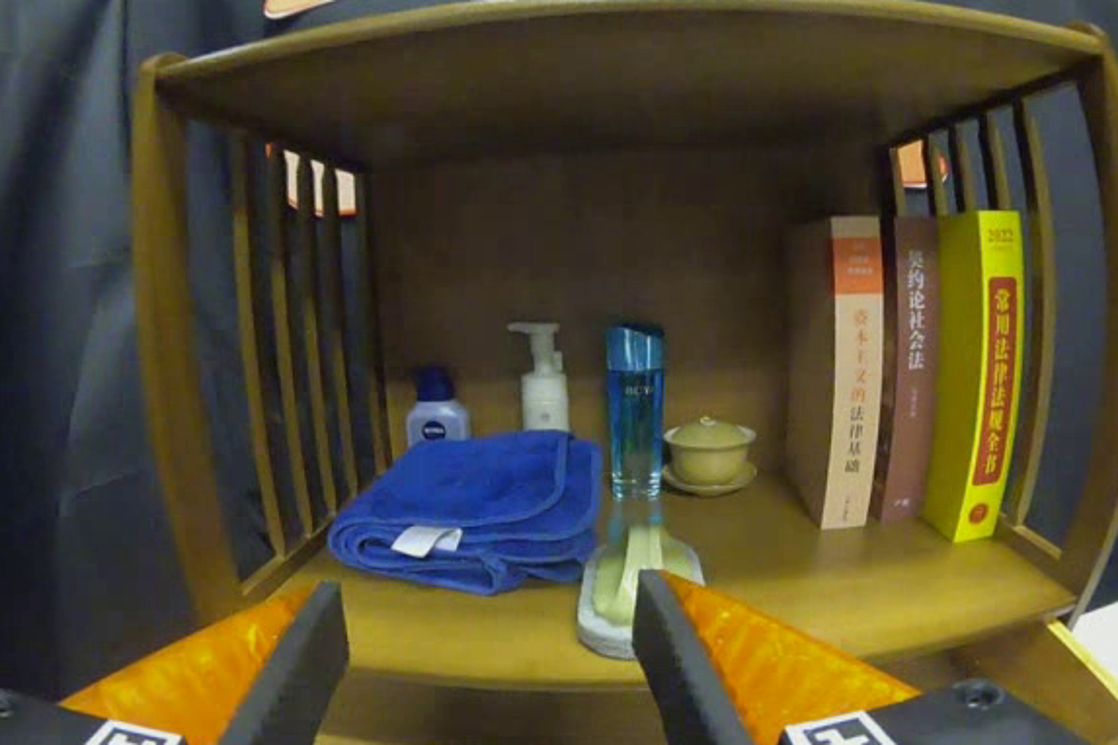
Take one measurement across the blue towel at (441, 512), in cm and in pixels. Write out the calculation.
Physical size ≈ 18.5 cm
Edge pixels: (340, 512), (596, 512)
Size in the image = 596 - 340 = 256 px
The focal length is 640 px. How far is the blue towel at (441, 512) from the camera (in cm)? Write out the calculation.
Depth = focal length · physical size / size in the image = 640 · 18.5 / 256 = 46.2 cm
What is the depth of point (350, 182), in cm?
63.2
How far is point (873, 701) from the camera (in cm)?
7.3
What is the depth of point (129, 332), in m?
0.93
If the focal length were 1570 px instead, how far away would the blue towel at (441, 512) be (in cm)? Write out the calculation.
Depth = focal length · physical size / size in the image = 1570 · 18.5 / 256 = 113.5 cm
